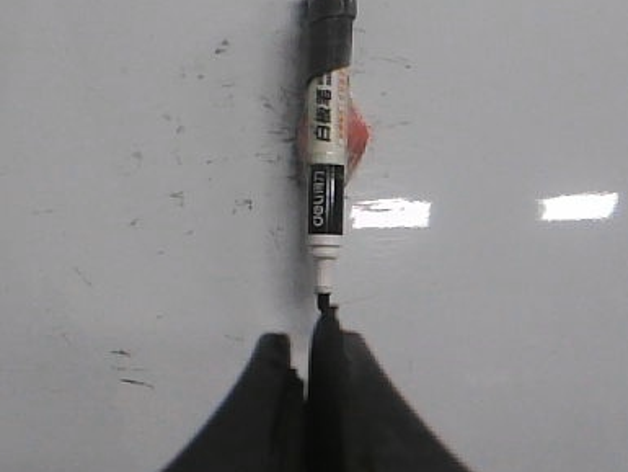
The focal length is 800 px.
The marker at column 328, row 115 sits 32 centimeters from the camera.
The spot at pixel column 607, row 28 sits 35 centimeters from the camera.
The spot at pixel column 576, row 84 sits 35 centimeters from the camera.
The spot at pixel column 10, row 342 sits 34 centimeters from the camera.
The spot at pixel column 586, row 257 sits 35 centimeters from the camera.
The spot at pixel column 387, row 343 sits 35 centimeters from the camera.
